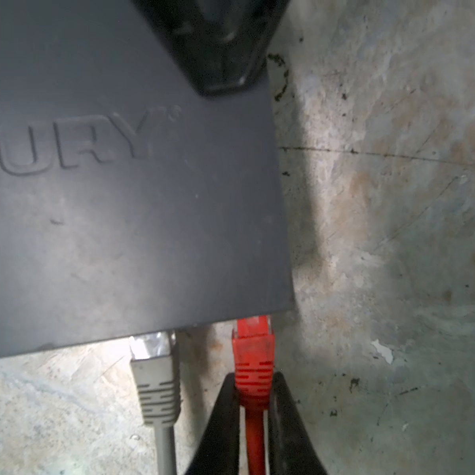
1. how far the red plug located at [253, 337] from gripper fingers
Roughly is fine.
2cm
